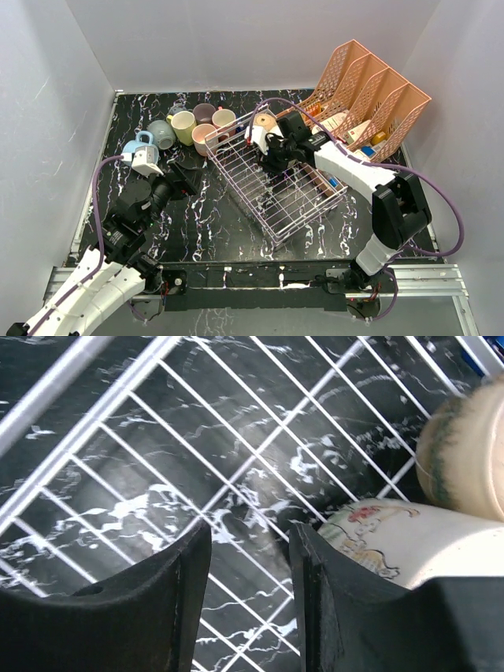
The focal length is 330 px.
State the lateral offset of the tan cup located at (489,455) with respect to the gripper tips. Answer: Right by 117 millimetres
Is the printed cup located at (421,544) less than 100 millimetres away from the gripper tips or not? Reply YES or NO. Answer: YES
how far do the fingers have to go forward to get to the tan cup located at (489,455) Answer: 33 millimetres
